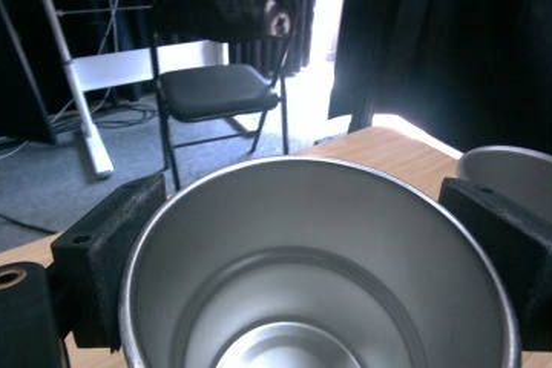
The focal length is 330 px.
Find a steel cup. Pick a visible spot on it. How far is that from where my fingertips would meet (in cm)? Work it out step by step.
Where the fingertips would meet: at (298, 206), depth: about 11.4 cm
Steel cup: at (321, 269), depth: about 10.0 cm
Ahead = object depth - fingertip depth = 10.0 - 11.4 = -1.4 cm
Right of the fingertips: about 0.6 cm
Down from the fingertips: about 1.8 cm
Distance = sqrt(ahead^2 + right^2 + down^2) = sqrt((-1.4)^2 + 0.6^2 + 1.8^2) = 2.4 cm
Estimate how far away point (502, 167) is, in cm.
24.1
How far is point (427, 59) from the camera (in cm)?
140.5
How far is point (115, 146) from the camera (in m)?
1.643
